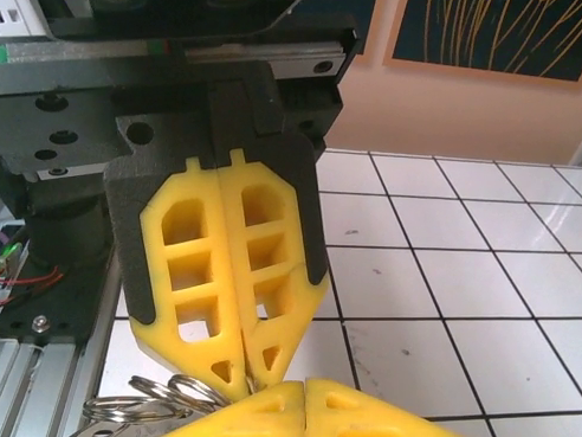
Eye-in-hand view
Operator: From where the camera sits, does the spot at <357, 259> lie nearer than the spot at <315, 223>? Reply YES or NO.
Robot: NO
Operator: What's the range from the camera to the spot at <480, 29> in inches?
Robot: approximately 26.0 inches
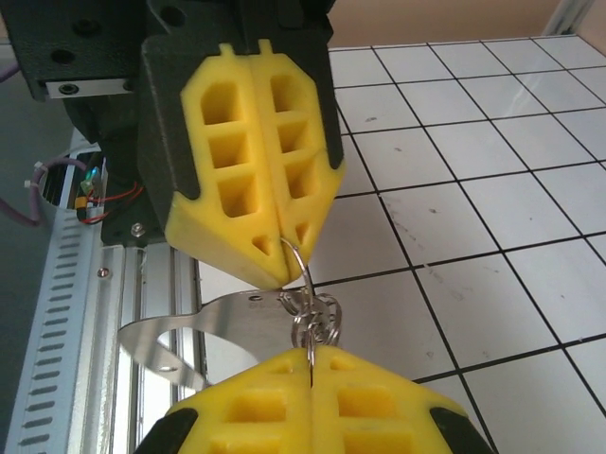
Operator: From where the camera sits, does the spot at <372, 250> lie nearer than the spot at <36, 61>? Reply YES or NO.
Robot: NO
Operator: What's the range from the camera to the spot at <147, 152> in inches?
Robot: approximately 4.2 inches
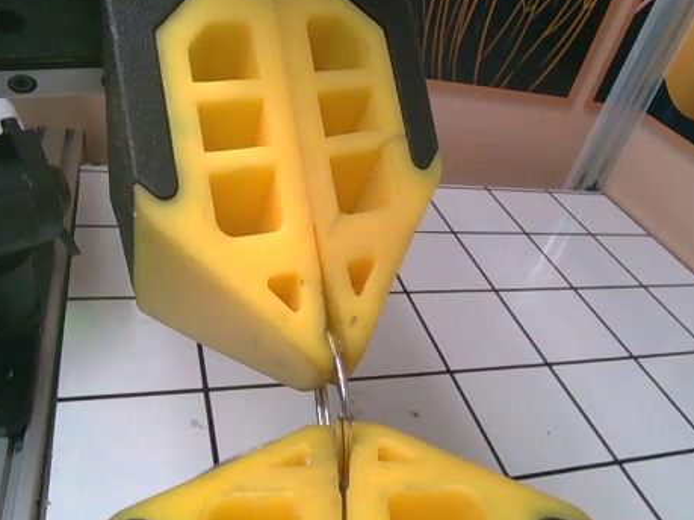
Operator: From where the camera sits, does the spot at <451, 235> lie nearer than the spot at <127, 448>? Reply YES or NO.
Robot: NO
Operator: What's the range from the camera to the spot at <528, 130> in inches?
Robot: approximately 33.6 inches
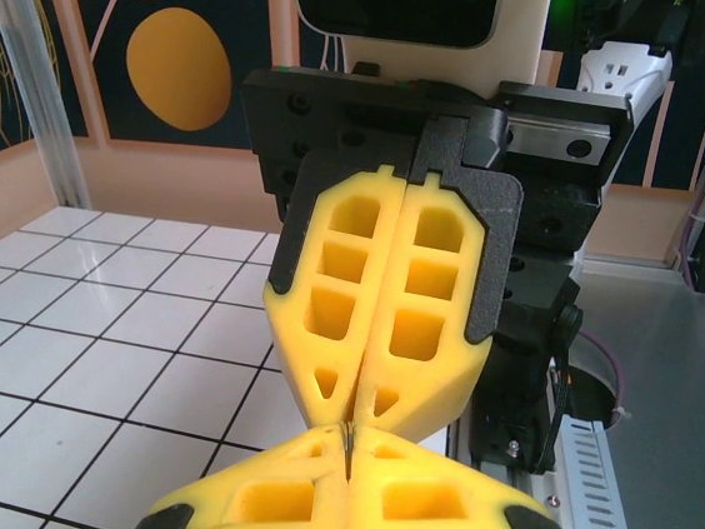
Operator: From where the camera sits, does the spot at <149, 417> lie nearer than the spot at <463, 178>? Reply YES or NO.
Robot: NO
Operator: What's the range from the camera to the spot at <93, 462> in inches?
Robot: approximately 16.4 inches
